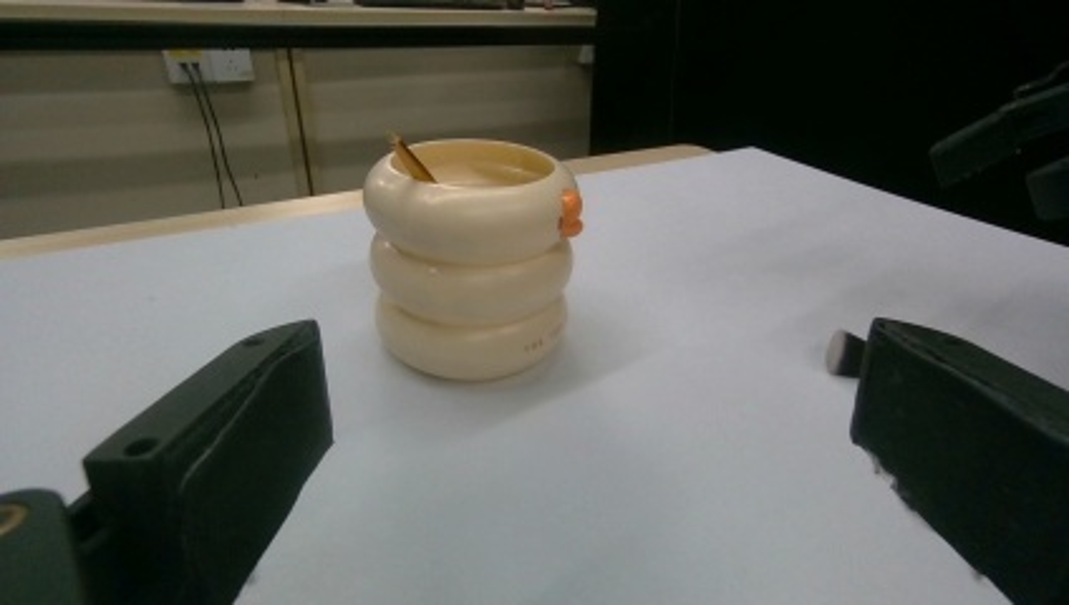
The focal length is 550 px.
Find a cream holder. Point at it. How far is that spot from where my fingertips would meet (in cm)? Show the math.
Where the fingertips would meet: pixel (581, 338), depth ≈ 11.4 cm
Cream holder: pixel (470, 245), depth ≈ 23.0 cm
Forward = object depth - fingertip depth = 23.0 - 11.4 = 11.6 cm
Right of the fingertips ≈ -3.7 cm
Down from the fingertips ≈ -3.1 cm
Straight-line distance = √(forward² + right² + down²) = √(11.6² + (-3.7)² + (-3.1)²) = 12.6 cm
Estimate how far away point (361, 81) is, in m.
1.47
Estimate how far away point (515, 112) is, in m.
1.80
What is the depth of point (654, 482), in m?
0.23
